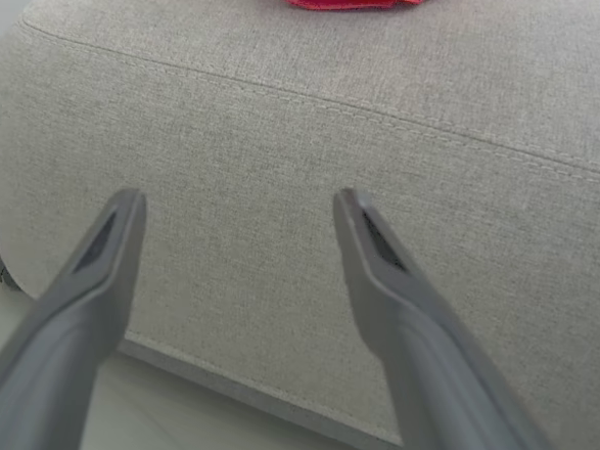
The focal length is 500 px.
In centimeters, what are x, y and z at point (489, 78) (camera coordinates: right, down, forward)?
(9.5, -7.4, 25.5)

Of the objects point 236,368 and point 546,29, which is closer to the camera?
point 546,29

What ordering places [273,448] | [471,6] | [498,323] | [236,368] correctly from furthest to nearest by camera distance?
[273,448] > [236,368] > [471,6] > [498,323]

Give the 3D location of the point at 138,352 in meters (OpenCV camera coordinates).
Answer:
(-0.134, 0.105, 0.417)

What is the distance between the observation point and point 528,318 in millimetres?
259

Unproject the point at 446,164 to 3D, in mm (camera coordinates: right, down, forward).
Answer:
(68, -29, 242)

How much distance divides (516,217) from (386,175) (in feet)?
0.202

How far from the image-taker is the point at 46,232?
1.088 ft

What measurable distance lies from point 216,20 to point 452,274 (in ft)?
0.614

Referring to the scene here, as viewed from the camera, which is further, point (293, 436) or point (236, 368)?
point (293, 436)

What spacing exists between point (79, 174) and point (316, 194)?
146mm

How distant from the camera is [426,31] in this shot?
0.900 ft

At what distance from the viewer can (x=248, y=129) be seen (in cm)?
25.5

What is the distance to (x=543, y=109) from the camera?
0.246m

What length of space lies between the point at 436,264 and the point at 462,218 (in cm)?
2.7

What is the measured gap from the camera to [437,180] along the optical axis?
0.243 meters

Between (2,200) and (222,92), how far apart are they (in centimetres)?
19.6

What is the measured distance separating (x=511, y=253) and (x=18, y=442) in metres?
0.229

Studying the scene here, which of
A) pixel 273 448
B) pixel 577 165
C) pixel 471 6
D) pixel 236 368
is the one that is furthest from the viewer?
pixel 273 448

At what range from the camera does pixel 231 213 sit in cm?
27.3

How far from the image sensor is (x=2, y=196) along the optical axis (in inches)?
13.17

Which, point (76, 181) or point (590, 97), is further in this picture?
point (76, 181)

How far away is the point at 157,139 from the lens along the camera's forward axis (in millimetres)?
267
